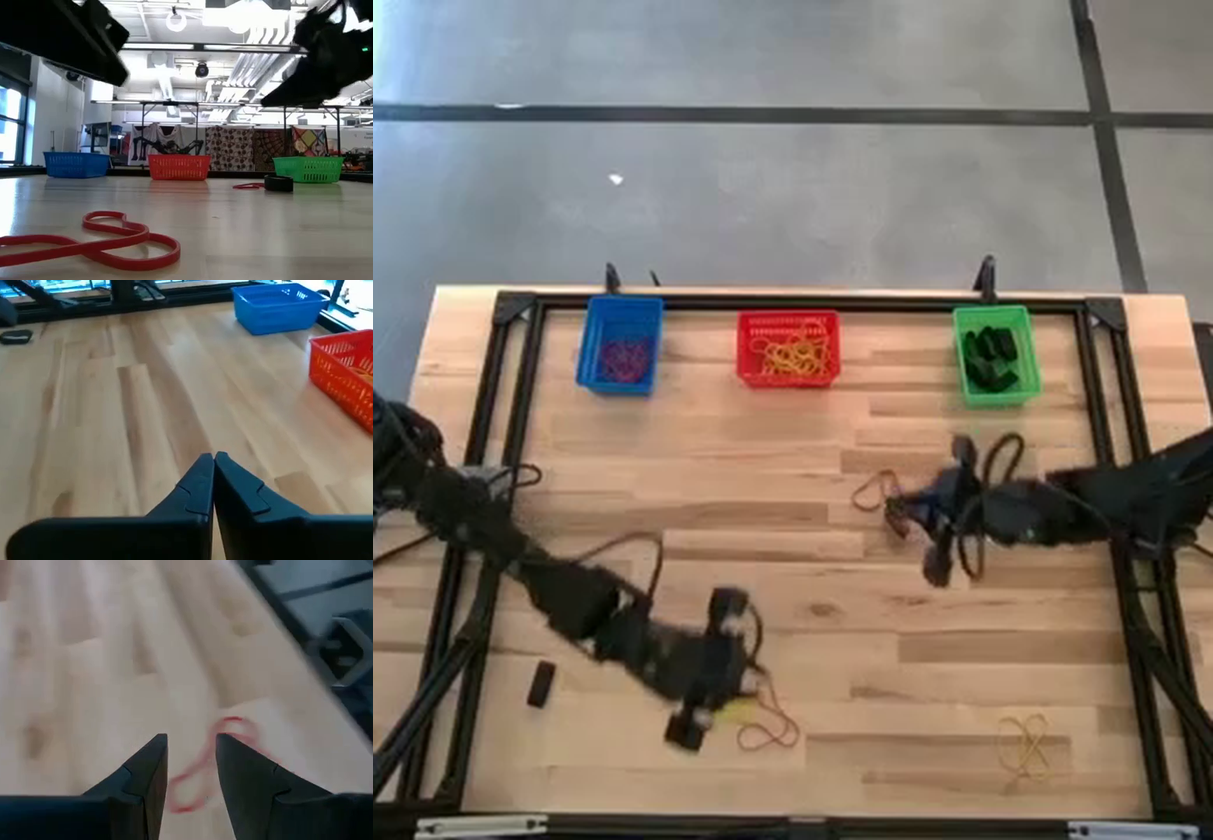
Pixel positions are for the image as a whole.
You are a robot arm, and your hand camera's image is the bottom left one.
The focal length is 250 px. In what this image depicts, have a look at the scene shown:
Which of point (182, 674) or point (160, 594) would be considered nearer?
point (182, 674)

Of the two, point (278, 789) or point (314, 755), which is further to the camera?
point (314, 755)

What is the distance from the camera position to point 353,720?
0.676 ft

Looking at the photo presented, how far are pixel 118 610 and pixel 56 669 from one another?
95 millimetres

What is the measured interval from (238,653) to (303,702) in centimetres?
7.2

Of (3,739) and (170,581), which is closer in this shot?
(3,739)

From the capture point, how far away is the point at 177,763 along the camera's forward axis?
190mm

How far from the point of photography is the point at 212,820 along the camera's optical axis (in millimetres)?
170

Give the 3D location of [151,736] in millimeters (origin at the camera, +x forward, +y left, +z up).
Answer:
(200, 29, -30)

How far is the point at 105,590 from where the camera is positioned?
0.292 m

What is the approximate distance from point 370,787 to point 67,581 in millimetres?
367

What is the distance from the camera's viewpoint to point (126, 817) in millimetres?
41

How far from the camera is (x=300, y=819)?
0.051m

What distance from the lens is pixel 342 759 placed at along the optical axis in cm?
19.1

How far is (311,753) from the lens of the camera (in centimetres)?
19.3

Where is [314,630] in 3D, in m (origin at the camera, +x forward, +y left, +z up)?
(0.256, -0.126, 0.069)

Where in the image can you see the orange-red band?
(195,784)

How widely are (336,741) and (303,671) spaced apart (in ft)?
0.221
